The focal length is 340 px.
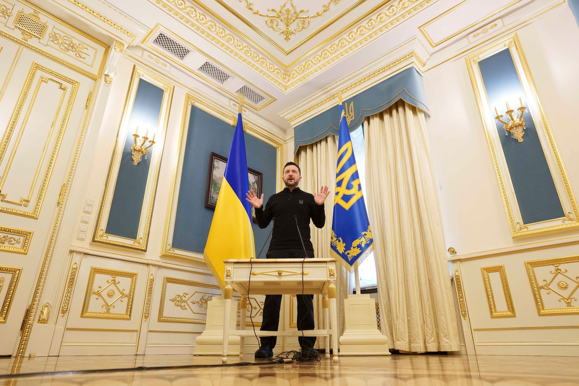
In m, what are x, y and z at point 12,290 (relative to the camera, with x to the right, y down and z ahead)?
(-2.14, 0.75, 2.63)

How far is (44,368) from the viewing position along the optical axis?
1311 millimetres

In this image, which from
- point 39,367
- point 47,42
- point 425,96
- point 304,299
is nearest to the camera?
point 39,367

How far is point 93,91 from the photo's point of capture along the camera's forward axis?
352cm

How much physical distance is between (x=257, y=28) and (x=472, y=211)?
10.7 feet

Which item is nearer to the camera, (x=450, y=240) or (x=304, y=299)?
(x=304, y=299)

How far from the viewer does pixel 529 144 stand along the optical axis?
3178mm

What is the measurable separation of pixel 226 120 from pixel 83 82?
69.8 inches

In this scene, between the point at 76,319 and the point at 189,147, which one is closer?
the point at 76,319

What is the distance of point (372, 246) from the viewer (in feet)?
11.0

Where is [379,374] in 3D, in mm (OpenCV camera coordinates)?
(287, 580, 1088)

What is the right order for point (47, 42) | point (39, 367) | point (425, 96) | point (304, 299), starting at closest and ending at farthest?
point (39, 367) < point (304, 299) < point (47, 42) < point (425, 96)

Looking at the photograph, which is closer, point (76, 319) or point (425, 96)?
point (76, 319)

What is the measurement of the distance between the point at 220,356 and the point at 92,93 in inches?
113

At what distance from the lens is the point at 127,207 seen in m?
3.43

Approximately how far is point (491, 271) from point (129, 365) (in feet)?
9.71

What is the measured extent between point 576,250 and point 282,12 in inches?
151

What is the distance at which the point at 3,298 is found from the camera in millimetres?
2588

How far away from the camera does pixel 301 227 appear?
9.21ft

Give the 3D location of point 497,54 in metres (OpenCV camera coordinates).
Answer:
(2.23, -1.49, 3.65)

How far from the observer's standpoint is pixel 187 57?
13.8 ft

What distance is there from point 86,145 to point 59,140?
22 cm

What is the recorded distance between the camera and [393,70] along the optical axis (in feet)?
13.8
